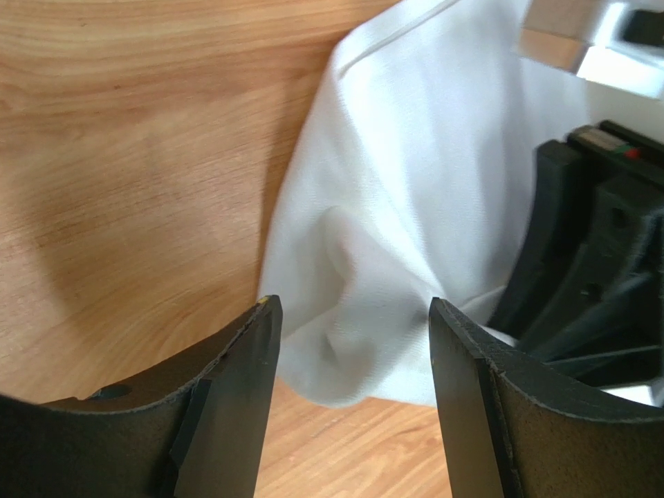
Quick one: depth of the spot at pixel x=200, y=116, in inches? Roughly 6.2 inches from the viewpoint.
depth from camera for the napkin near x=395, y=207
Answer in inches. It's about 7.8 inches away.
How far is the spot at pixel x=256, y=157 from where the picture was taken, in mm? Depth: 168 millimetres.
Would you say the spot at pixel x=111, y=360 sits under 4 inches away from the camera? no
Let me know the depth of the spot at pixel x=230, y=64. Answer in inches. About 6.3 inches from the camera.
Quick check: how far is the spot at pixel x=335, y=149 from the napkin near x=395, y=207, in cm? Roughly 4.0 centimetres in a straight line.
